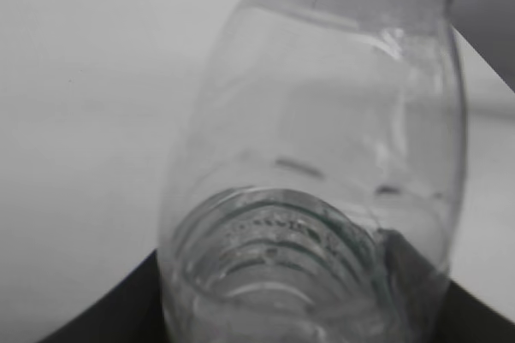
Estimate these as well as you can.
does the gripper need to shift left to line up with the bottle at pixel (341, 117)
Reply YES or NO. NO
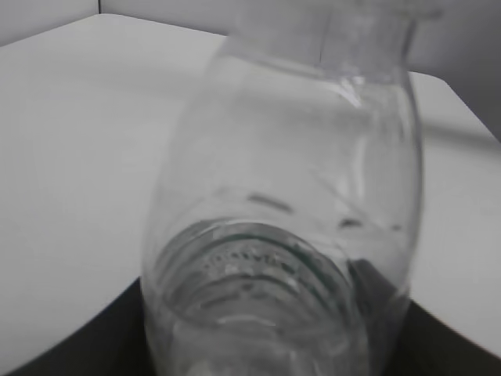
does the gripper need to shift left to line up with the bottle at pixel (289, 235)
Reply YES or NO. NO
